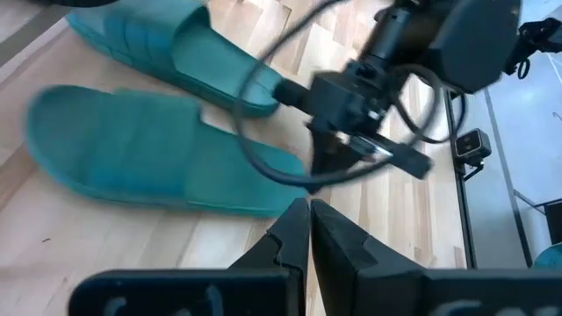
depth at pixel (287, 51)	0.456 m
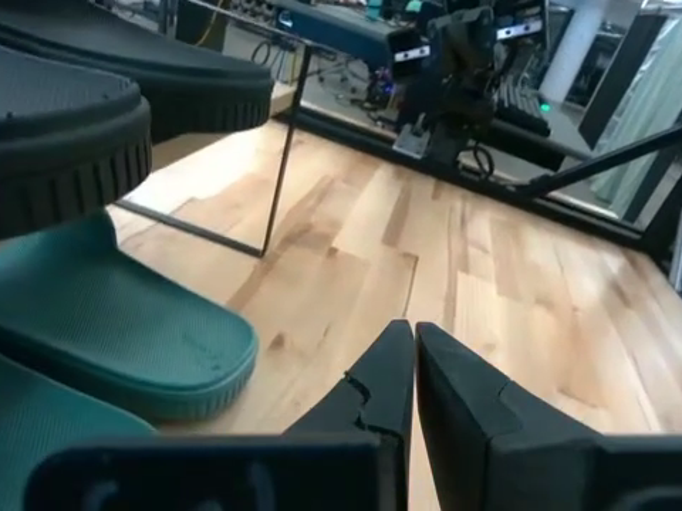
depth at pixel (512, 185)	0.719 m
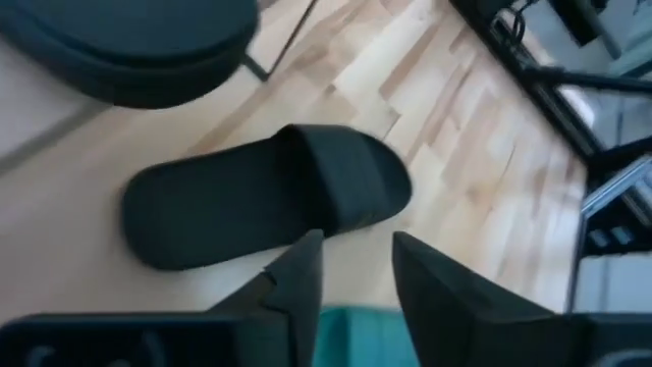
depth at pixel (106, 65)	0.119 m
